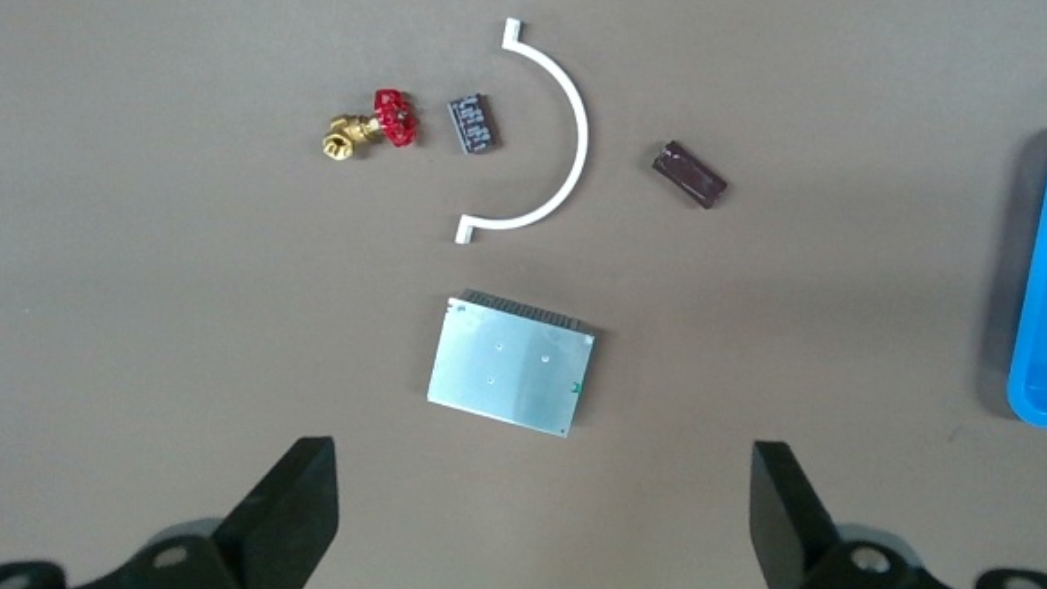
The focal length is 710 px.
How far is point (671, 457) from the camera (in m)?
0.660
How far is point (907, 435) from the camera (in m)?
0.646
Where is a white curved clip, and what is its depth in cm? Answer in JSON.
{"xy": [511, 42], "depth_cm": 59.2}
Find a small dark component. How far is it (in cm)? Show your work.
Position in the image: (677, 164)
Endpoints: (660, 151), (717, 196)
Size in pixels = sqrt((717 - 660)^2 + (196 - 151)^2) = 73 px
Real size: about 6.2 cm
Distance = focal length * real size / size in pixels = 710 * 6.2 / 73 = 60.3 cm
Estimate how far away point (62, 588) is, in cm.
10.3
